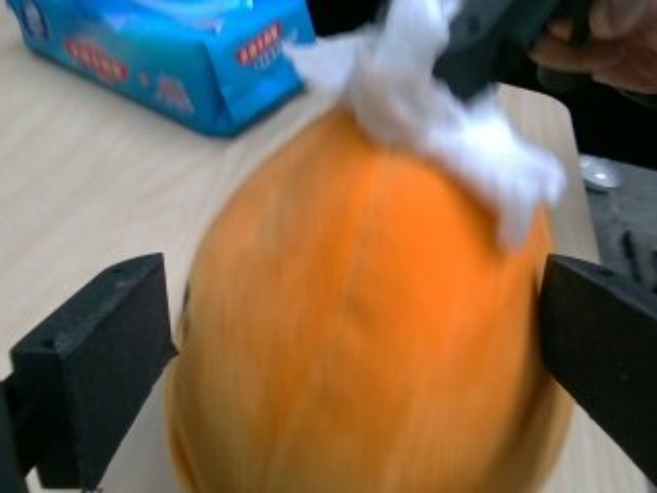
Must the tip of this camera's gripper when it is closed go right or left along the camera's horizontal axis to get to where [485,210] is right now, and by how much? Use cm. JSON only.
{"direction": "right", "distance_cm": 2.9}

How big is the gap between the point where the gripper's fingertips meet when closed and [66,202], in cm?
19.1

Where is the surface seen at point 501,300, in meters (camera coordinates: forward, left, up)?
(0.095, -0.036, -0.011)

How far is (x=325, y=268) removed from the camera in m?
0.089

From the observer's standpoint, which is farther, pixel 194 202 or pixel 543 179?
pixel 194 202

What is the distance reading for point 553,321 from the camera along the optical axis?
8.9cm

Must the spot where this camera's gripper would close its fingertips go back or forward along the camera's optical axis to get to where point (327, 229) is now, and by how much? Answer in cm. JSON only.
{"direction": "back", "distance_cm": 2.2}

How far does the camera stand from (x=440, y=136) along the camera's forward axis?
96mm

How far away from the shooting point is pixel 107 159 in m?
0.262

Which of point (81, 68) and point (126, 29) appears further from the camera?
point (81, 68)

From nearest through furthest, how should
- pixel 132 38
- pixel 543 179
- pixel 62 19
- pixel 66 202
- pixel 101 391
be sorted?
pixel 101 391, pixel 543 179, pixel 66 202, pixel 132 38, pixel 62 19

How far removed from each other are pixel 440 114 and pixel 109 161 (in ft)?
0.748

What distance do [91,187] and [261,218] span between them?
18.3 cm

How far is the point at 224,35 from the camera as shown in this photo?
25.9 centimetres

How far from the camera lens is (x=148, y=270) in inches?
3.40

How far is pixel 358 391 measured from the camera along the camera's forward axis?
0.083m

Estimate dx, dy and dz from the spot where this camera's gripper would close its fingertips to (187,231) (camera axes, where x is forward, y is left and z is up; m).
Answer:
(0.117, 0.079, 0.016)

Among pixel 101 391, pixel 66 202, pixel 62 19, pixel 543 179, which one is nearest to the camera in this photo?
pixel 101 391

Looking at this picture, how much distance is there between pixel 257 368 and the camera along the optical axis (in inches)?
3.54

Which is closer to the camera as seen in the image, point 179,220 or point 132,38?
point 179,220

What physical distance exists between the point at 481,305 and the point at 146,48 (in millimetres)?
261

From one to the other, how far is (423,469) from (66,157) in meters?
0.264

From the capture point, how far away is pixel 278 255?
9.6 cm

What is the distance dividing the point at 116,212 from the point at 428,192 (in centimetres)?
19.4

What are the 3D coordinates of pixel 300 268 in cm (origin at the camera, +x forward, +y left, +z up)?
(9.2, 0.6, -0.4)

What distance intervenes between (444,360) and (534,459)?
0.027m

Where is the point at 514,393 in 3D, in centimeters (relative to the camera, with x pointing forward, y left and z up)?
(8.4, -3.4, -2.7)
